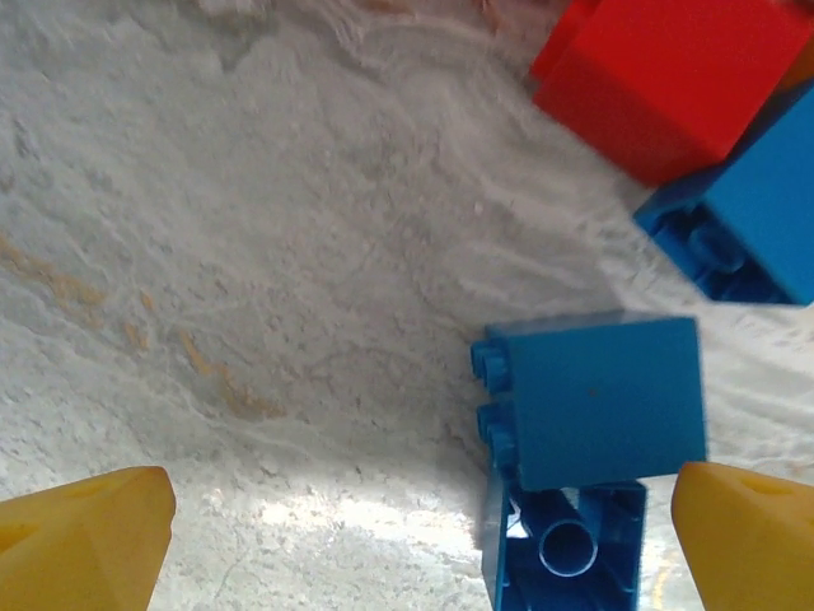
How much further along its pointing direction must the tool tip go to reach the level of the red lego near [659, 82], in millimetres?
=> 39 mm.
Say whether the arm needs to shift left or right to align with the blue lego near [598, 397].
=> Right.
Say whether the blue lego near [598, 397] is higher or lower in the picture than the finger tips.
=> Higher.
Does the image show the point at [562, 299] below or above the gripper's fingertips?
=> Above.
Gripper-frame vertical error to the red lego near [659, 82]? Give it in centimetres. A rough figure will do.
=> Up 7 cm.
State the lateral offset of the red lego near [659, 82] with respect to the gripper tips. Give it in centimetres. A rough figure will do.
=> Right 5 cm.
